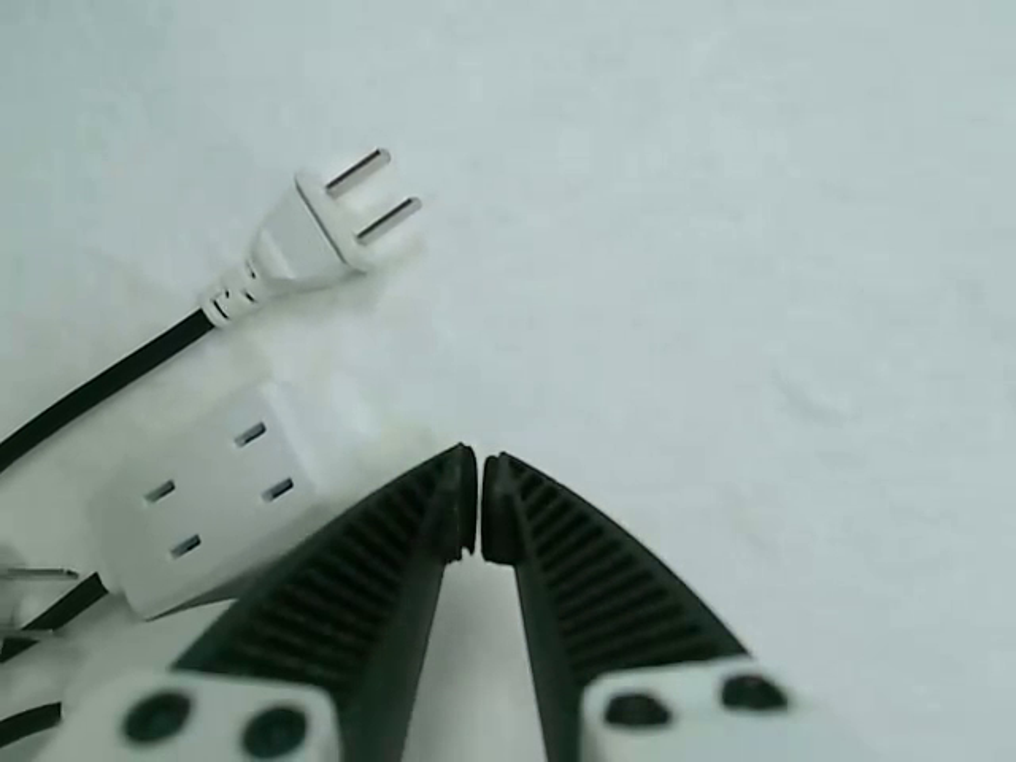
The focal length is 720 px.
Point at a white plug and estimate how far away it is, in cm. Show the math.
Location: (311, 242)
Edges: (285, 193), (323, 286)
Span in the image = sqrt((323 - 285)^2 + (286 - 193)^2) = 100 px
Real span: about 2.1 cm
Distance from the camera = focal length * real span / span in the image = 720 * 2.1 / 100 = 15.1 cm
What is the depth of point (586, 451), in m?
0.155
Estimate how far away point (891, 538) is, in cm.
14.7
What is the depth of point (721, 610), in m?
0.148
